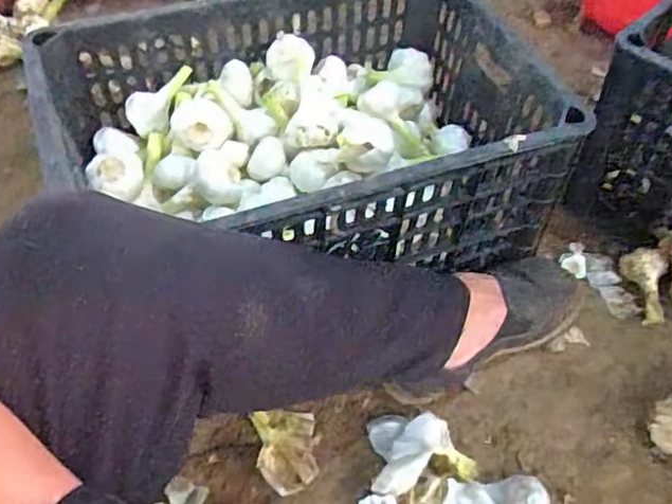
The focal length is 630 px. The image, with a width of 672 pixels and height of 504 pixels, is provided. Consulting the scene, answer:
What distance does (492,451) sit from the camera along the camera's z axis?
57.6 centimetres

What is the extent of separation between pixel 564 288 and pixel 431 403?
0.178 meters

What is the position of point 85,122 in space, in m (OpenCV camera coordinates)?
(-0.259, -0.134, 0.658)

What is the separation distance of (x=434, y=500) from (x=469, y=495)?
0.102 feet

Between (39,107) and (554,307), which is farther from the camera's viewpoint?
(554,307)

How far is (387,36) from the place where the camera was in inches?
28.60

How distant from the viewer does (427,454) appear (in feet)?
1.785

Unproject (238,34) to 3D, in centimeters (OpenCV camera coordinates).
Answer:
(-10.1, -22.5, 65.5)

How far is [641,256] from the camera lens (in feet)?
2.148

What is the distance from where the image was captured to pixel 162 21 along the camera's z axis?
62.5cm

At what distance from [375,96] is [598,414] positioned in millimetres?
391

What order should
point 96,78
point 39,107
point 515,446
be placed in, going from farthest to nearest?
point 96,78
point 515,446
point 39,107

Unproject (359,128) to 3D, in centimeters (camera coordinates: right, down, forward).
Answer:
(2.2, -11.8, 60.1)

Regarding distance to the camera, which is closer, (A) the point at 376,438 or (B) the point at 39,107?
(B) the point at 39,107

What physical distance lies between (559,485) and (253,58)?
0.515m

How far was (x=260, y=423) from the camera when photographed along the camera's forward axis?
23.51 inches

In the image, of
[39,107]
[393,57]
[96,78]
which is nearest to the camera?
[39,107]

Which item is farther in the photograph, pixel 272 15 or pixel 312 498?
pixel 272 15

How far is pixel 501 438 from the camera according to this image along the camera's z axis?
583mm

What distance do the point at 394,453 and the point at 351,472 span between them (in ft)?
0.143

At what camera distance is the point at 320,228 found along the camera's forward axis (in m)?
0.525

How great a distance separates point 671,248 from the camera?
0.668 meters

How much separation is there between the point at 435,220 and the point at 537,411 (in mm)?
211
